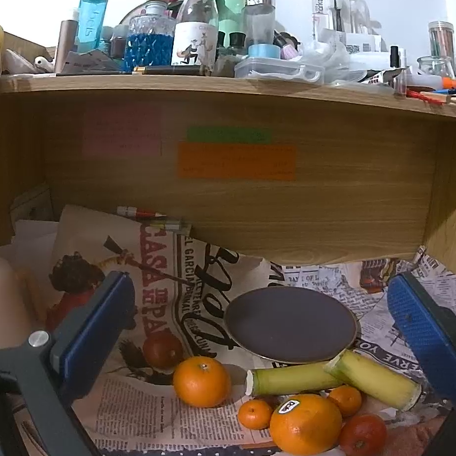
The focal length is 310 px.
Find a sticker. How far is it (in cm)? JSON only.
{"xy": [212, 161], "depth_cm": 51.6}
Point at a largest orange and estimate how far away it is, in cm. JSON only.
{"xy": [306, 425], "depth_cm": 19.9}
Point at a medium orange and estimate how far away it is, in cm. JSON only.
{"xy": [201, 380], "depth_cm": 26.2}
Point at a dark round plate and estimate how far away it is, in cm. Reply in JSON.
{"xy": [284, 324], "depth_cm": 42.5}
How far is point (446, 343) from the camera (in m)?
0.07
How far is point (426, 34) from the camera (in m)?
0.54
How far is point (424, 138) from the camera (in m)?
0.57
